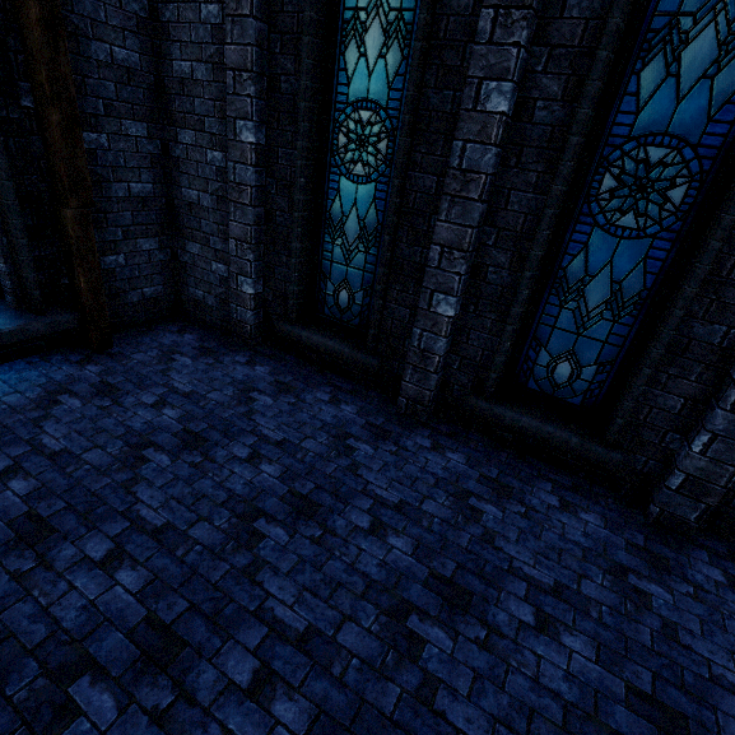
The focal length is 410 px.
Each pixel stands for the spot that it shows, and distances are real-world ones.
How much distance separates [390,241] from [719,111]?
3.04 m

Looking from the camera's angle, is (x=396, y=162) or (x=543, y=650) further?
(x=396, y=162)

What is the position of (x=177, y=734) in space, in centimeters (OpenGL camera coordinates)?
(-106, -205, -221)

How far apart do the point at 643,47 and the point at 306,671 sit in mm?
5451

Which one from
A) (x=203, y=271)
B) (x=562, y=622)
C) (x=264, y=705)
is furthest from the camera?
(x=203, y=271)

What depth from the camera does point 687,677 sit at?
2.88m

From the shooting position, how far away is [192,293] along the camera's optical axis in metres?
6.79

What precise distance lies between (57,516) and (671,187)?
19.7ft

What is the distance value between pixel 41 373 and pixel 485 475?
18.0 ft

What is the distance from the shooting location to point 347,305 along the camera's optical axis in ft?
19.2

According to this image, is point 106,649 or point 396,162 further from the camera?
point 396,162

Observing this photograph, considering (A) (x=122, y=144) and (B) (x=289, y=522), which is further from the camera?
(A) (x=122, y=144)

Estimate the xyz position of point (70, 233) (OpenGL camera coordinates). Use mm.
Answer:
(-3546, 1586, -4936)

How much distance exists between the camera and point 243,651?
8.60 feet

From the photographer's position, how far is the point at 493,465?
4.72m

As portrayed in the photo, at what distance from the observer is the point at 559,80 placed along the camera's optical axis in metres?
3.66

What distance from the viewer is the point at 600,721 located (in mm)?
2551

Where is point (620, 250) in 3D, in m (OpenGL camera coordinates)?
(2.48, 1.14, -4.03)

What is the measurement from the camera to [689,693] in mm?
2781

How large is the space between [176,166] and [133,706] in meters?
6.28

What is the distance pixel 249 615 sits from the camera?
2.83 m

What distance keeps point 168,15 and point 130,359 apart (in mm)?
4347

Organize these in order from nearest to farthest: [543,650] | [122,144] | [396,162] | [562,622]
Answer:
[543,650], [562,622], [396,162], [122,144]
